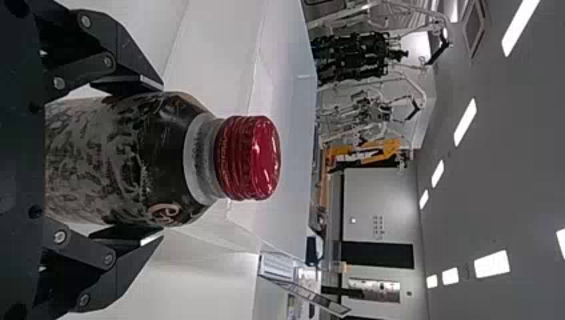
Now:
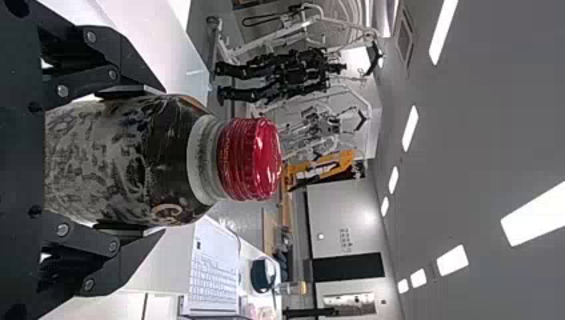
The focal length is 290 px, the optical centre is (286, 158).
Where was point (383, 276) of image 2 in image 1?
[412, 268]
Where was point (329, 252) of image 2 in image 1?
[360, 237]
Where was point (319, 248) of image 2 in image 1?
[349, 232]
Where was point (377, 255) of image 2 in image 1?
[409, 247]
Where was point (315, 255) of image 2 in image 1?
[345, 237]
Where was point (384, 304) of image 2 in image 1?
[409, 296]
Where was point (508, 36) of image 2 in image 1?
out of view
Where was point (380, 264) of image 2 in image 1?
[411, 256]
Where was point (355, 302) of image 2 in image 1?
[379, 288]
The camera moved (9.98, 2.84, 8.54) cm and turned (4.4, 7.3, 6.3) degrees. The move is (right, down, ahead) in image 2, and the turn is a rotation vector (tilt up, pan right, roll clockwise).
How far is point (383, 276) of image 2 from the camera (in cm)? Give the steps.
Match in image 1: (412, 268)
Lens distortion: small
Corrected for the turn = (412, 268) rotated by (-4.4, -7.3, -6.3) degrees = (385, 276)
Parallax in x = 385 − 383 = 2 px, too small to triangulate
Estimated depth ≈ 707.6 cm
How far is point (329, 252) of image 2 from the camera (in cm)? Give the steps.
Match in image 1: (360, 237)
Lens distortion: small
Corrected for the turn = (360, 237) rotated by (-4.4, -7.3, -6.3) degrees = (332, 252)
Parallax in x = 332 − 329 = 3 px, too small to triangulate
Estimated depth ≈ 735.9 cm
